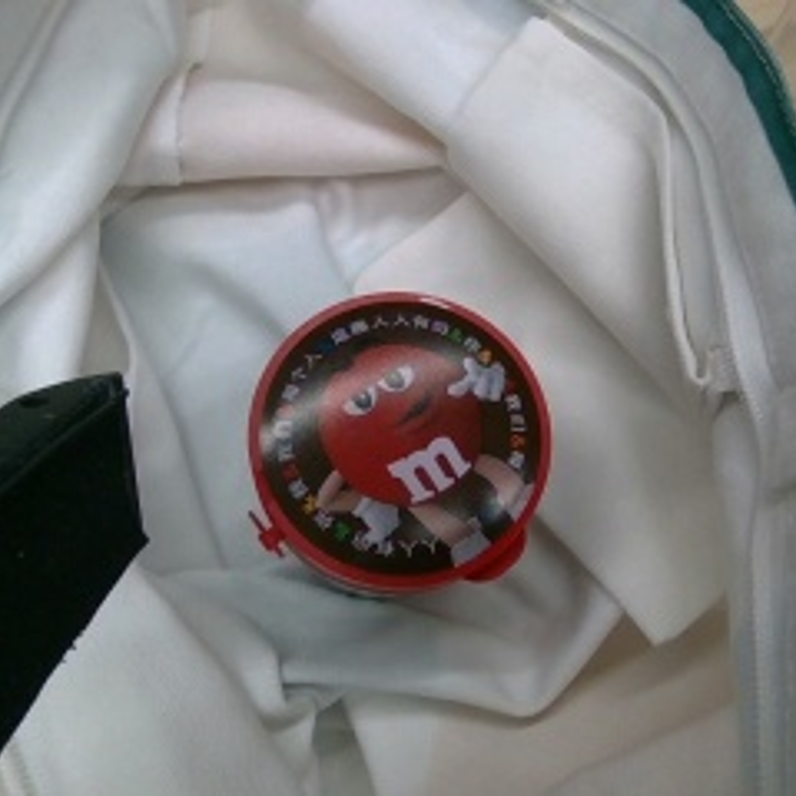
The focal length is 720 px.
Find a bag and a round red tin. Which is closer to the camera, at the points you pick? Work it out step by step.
Bag: pixel (127, 174), depth ≈ 23.2 cm
Round red tin: pixel (396, 416), depth ≈ 15.1 cm
Compare the depths: 15.1 < 23.2
Closer: round red tin
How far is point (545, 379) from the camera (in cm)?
23.2
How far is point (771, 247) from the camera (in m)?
0.17
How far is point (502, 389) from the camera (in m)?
0.16
